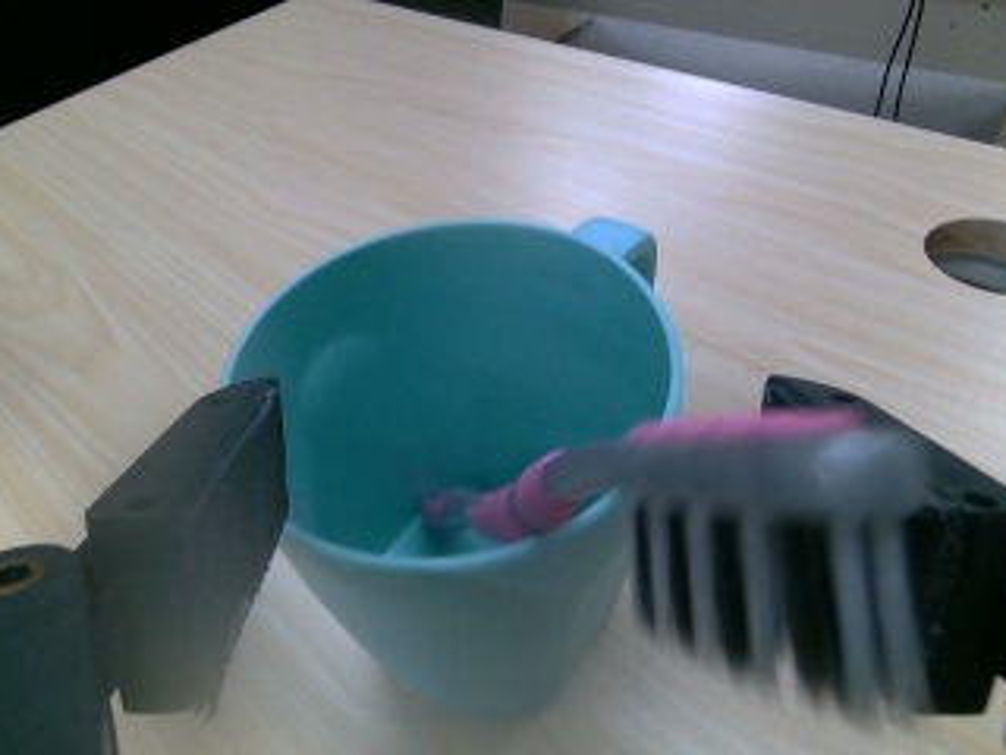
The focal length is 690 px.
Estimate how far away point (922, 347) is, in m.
0.246
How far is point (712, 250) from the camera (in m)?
0.297
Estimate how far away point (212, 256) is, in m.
0.341
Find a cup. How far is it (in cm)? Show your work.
Position in the image: (466, 350)
Edge pixels: (420, 227), (530, 708)
Span in the image = sqrt((530 - 420)^2 + (708 - 227)^2) = 493 px
Real span: about 11.8 cm
Distance = focal length * real span / span in the image = 690 * 11.8 / 493 = 16.5 cm
